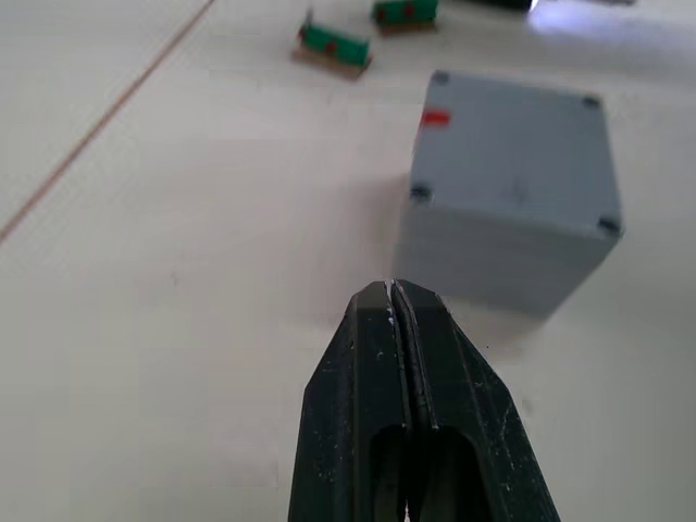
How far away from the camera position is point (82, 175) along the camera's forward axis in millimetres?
214

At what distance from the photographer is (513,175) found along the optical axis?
14.7cm

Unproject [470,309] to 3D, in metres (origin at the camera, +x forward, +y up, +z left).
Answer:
(0.177, -0.021, -0.051)

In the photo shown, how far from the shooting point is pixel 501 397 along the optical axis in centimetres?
6.3

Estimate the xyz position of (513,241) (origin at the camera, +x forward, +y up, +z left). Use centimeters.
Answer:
(14.6, 0.6, -5.7)

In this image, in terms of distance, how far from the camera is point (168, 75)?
10.37 inches

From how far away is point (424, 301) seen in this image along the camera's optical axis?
7.8 centimetres

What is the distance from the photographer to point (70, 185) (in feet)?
0.690

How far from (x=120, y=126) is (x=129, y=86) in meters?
0.037

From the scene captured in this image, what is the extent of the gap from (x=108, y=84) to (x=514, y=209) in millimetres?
248

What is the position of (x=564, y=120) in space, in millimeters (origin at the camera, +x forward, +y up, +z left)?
(165, 54, -84)

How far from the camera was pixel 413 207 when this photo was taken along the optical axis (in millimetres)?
143

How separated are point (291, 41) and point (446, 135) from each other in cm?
18.0

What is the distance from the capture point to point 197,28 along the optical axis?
0.295m

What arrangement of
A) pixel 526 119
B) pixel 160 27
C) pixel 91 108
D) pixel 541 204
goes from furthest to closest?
pixel 160 27 → pixel 91 108 → pixel 526 119 → pixel 541 204

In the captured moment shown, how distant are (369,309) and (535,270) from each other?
10.0cm

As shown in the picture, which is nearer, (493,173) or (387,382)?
(387,382)

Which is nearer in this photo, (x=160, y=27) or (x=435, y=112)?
(x=435, y=112)

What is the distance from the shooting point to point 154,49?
27.9 cm

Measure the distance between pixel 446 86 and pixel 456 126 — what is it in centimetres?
2.6

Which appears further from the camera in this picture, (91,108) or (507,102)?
(91,108)

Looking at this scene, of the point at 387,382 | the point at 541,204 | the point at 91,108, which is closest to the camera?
the point at 387,382

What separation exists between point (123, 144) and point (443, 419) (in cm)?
23.2
